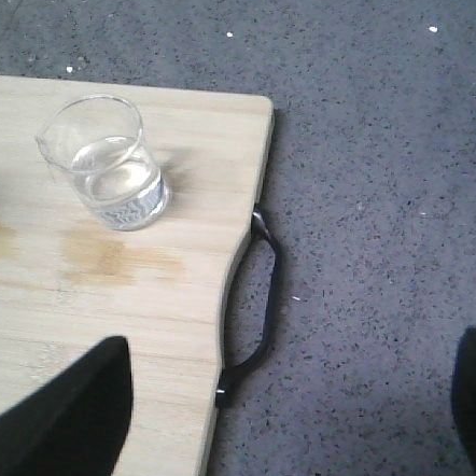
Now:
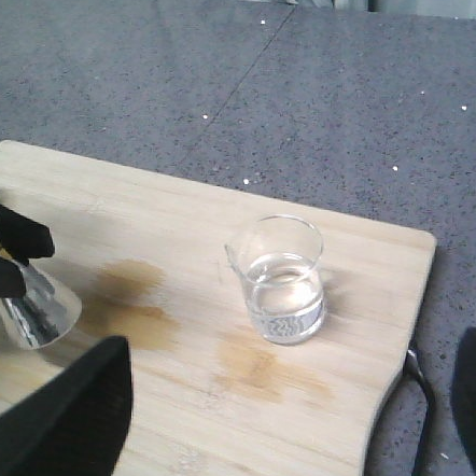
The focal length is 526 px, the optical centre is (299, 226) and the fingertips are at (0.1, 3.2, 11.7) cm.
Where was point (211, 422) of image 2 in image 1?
[66, 316]
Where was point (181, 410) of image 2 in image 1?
[32, 312]
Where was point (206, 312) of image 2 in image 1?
[43, 214]
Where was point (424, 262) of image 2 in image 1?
[262, 126]
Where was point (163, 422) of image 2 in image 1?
[15, 326]
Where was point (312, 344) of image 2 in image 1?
[159, 224]
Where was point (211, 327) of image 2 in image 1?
[51, 228]
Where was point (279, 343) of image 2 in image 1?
[125, 229]
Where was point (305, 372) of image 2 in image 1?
[155, 251]
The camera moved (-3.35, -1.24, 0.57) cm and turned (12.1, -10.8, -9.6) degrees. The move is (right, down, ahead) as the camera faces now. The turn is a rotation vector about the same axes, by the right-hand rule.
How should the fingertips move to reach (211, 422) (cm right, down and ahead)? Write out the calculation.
Match in image 1: (66, 316)
Lens distortion: small
With the camera's turn undone = (66, 316) rotated by (-12.1, 10.8, 9.6) degrees = (148, 393)
Parallax in x = 148 − 211 = -63 px
Pixels from centre = 148 − 299 = -151 px
Depth = (focal length × move right − pixels from centre × move ahead) ÷ parallax = (526 × (-3.35) − (-151) × 0.57) ÷ (-63) = (-1762.1 − (-86.07)) ÷ (-63) = -1676.03 ÷ (-63) = 26.6 cm
Right of the camera = (x − centre x) × depth ÷ focal length = (211 − 299) × 26.6 ÷ 526 = -4.5 cm
Down from the camera = (y − centre y) × depth ÷ focal length = (422 − 226) × 26.6 ÷ 526 = 9.9 cm
Offset = (right, down, depth) − fingertips = (-4.5, 9.9, 26.6) − (0.1, 3.2, 11.7) = (-4.6, 6.7, 14.9) cm
Would closing now pinch that exact spot? no
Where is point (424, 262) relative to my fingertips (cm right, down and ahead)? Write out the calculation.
Match in image 1: (262, 126)
Lens distortion: small
With the camera's turn undone = (262, 126) rotated by (-12.1, 10.8, 9.6) degrees = (369, 241)
Parallax in x = 369 − 424 = -55 px
Pixels from centre = 369 − 299 = 70 px
Depth = (focal length × move right − pixels from centre × move ahead) ÷ parallax = (526 × (-3.35) − 70 × 0.57) ÷ (-55) = (-1762.1 − 39.9) ÷ (-55) = -1802 ÷ (-55) = 32.8 cm
Right of the camera = (x − centre x) × depth ÷ focal length = (424 − 299) × 32.8 ÷ 526 = 7.8 cm
Down from the camera = (y − centre y) × depth ÷ focal length = (262 − 226) × 32.8 ÷ 526 = 2.2 cm
Offset = (right, down, depth) − fingertips = (7.8, 2.2, 32.8) − (0.1, 3.2, 11.7) = (7.7, -1.0, 21.1) cm
Would closing now pinch that exact spot? no
